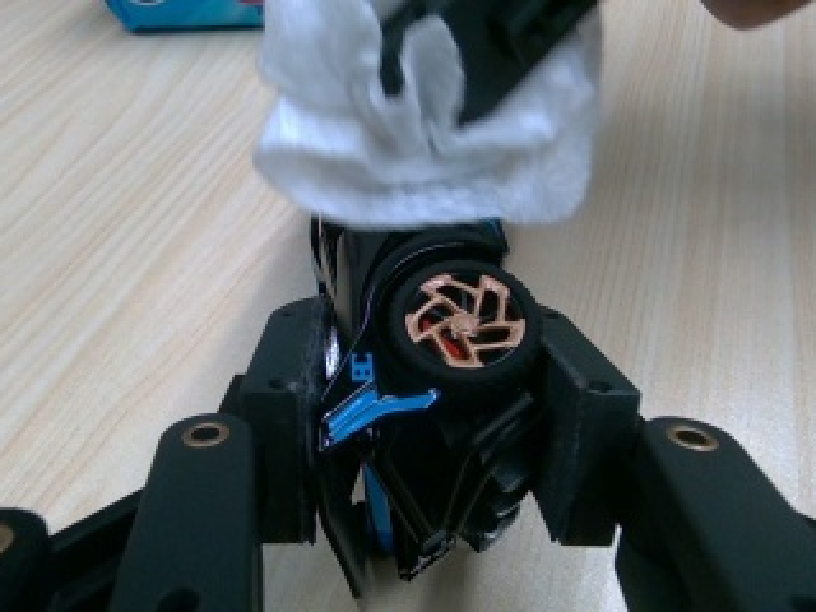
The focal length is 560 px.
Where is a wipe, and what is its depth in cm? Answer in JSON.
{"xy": [371, 156], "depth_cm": 8.7}
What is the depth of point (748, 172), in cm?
18.4
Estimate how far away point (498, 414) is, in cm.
7.7
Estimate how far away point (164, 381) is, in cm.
15.3
